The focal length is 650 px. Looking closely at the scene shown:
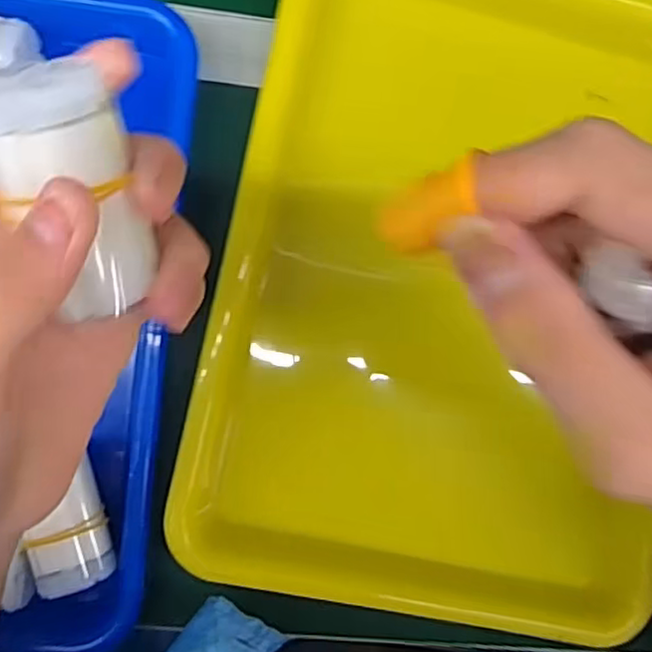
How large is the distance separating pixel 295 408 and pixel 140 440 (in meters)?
0.08

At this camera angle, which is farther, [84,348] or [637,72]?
[637,72]

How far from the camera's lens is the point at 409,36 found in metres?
0.34

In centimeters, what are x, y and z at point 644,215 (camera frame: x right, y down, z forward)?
(6.1, -2.1, 12.0)

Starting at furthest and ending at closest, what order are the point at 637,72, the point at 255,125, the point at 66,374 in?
the point at 637,72
the point at 255,125
the point at 66,374

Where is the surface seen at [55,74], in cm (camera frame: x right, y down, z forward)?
(-6.9, -6.5, 16.8)

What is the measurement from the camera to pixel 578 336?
0.13 m

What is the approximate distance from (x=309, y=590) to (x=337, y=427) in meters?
0.09

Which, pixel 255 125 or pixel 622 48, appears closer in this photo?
pixel 255 125

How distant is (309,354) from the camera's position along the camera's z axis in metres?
0.36

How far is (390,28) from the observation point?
34.2cm

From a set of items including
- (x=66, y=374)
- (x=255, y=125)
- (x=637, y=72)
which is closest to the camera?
(x=66, y=374)

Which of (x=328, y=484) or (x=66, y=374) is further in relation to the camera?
(x=328, y=484)

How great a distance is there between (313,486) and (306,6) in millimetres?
250

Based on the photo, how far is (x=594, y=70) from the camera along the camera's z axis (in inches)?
13.83

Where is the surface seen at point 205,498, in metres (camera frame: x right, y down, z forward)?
(-0.058, 0.084, 0.320)

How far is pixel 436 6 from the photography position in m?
0.34

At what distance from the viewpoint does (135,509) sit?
1.083ft

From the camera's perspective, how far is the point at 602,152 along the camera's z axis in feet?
0.40

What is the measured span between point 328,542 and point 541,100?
27.2 cm

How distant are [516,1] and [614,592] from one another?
323mm

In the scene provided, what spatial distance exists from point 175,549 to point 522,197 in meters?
0.25

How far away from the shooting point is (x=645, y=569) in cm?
33.1
